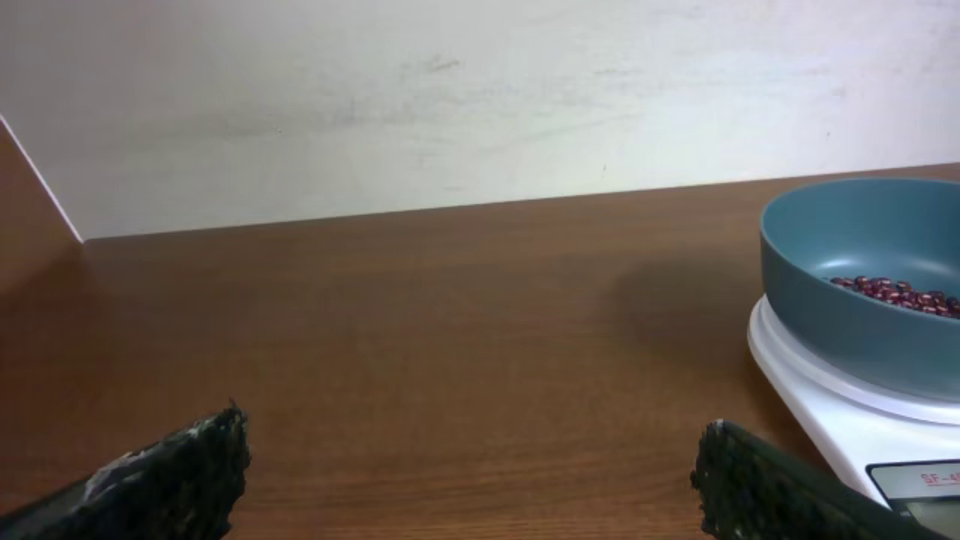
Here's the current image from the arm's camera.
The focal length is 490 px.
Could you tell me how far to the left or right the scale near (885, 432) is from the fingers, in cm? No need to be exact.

The sideways correction needed to align the end effector with the scale near (885, 432) is 21 centimetres right.

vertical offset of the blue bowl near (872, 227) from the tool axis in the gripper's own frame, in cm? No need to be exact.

For the arm to point straight at the blue bowl near (872, 227), its up/down shift in the tool frame is 5 centimetres down.

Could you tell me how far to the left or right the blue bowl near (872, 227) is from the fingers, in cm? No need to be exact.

The sideways correction needed to align the end effector with the blue bowl near (872, 227) is 27 centimetres right.

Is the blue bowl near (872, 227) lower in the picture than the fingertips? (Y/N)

N.

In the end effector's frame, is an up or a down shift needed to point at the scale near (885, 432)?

In the gripper's own frame, pointing straight at the scale near (885, 432) requires the gripper to move down.

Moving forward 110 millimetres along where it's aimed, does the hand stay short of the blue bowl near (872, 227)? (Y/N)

Y.

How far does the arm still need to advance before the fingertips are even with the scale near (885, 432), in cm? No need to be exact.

Ignoring sideways offset, the scale near (885, 432) is ahead of the fingertips along the gripper's pointing direction by 12 centimetres.

